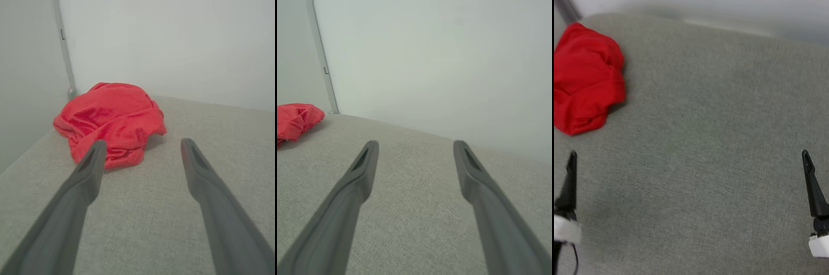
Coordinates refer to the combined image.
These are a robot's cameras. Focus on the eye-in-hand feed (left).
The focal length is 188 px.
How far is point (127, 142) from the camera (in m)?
0.27
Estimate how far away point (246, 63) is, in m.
0.58
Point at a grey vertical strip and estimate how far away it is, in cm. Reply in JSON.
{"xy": [65, 49], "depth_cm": 70.6}
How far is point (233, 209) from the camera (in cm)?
6.2
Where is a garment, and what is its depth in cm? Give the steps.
Location: (110, 118)
Endpoints: (70, 152), (154, 101)
Size in pixels = sqrt((154 - 70)**2 + (152 - 101)**2) = 98 px
Physical size ~ 15.5 cm
Distance from the camera = focal length * physical size / size in pixels = 188 * 15.5 / 98 = 29.7 cm
